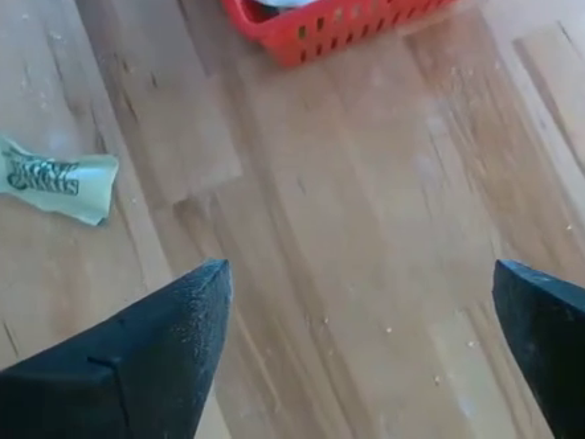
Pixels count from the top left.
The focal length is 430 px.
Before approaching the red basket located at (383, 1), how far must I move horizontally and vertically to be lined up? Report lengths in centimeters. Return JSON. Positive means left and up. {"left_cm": -1.0, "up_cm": 7.0}
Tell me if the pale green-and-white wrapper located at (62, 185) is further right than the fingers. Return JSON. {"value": false}
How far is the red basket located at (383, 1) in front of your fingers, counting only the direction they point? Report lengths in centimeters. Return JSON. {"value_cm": 7.9}
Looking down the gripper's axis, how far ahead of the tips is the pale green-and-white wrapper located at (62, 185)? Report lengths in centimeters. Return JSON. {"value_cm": 7.4}
